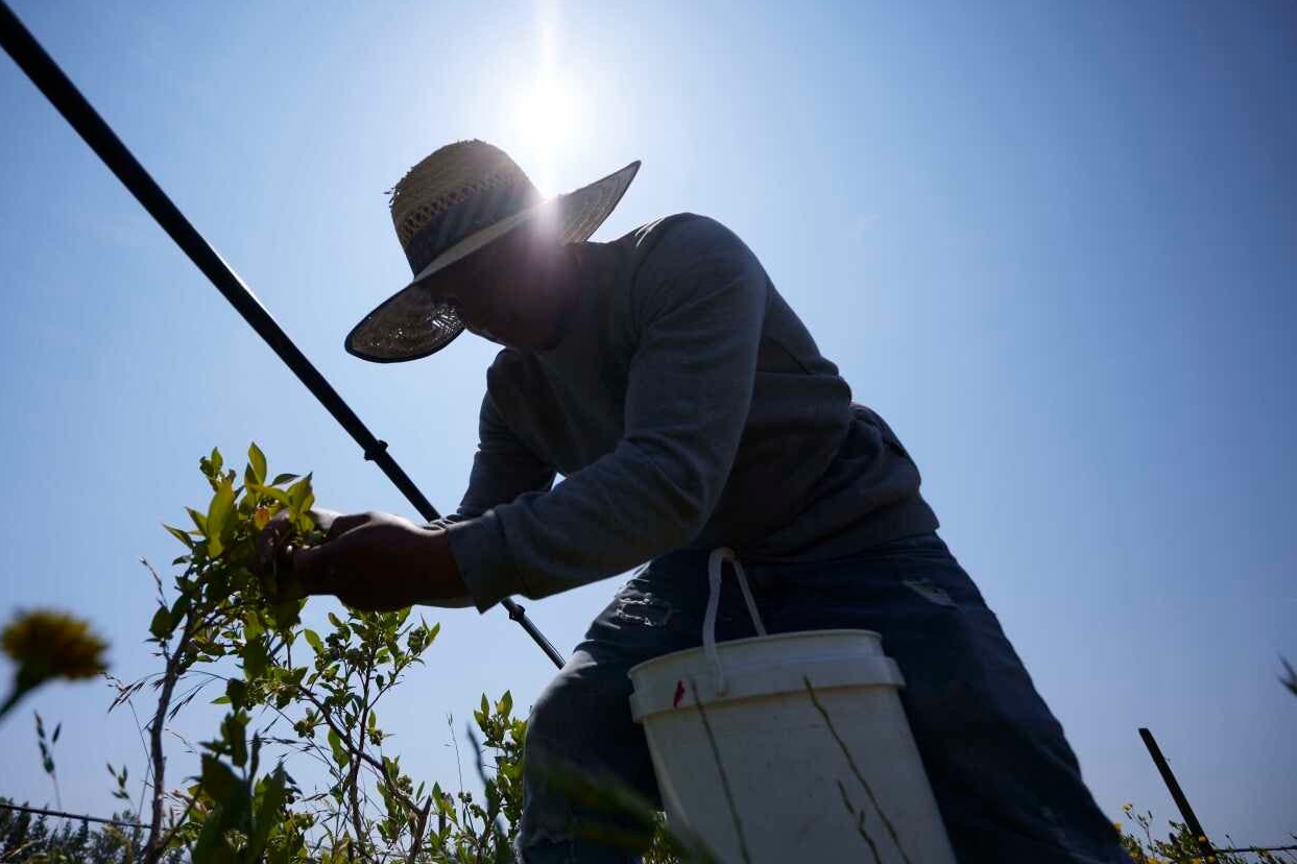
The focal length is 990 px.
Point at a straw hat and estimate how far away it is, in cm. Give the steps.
Position in the image: (458, 229)
Edge pixels: (343, 343), (639, 163)
Apparent size = √((639 − 343)² + (343 − 163)²) = 346 px
True size ≈ 42.3 cm
Distance = focal length × true size / apparent size = 990 × 42.3 / 346 = 121.0 cm
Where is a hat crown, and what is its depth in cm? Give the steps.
Position in the image: (457, 197)
Edge pixels: (397, 230), (515, 165)
Apparent size = √((515 − 397)² + (230 − 165)²) = 135 px
True size ≈ 16.4 cm
Distance = focal length × true size / apparent size = 990 × 16.4 / 135 = 120.3 cm
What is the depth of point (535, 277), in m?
1.159
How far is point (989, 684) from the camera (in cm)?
87.8
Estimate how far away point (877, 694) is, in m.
0.835
